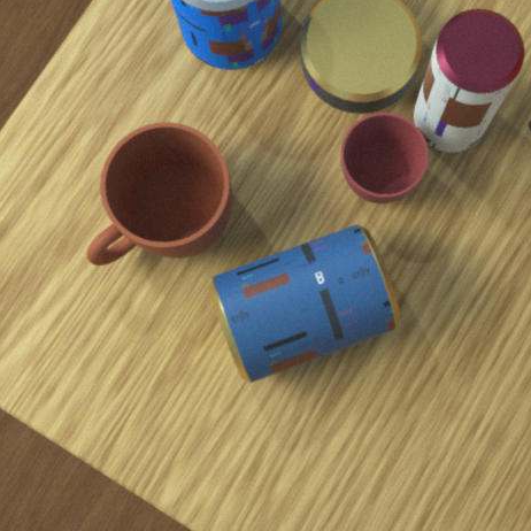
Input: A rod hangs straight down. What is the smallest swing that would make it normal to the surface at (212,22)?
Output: 90 deg
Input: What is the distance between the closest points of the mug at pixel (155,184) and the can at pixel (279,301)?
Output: 0.021 m
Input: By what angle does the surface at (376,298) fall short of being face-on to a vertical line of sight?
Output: 27 deg
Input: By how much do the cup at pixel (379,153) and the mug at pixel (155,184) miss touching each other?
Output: 0.074 m
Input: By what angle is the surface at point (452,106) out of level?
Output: 90 deg
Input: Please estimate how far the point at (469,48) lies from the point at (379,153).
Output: 0.139 m
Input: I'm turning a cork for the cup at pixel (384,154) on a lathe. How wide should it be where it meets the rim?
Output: 0.055 m
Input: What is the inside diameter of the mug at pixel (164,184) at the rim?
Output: 0.075 m
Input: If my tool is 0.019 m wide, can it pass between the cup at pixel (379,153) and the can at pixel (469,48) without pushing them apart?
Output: nope
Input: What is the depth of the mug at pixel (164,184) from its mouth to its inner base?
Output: 0.070 m
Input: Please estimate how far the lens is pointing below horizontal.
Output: 80 deg
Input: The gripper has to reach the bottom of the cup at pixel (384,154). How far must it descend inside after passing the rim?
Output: 0.045 m
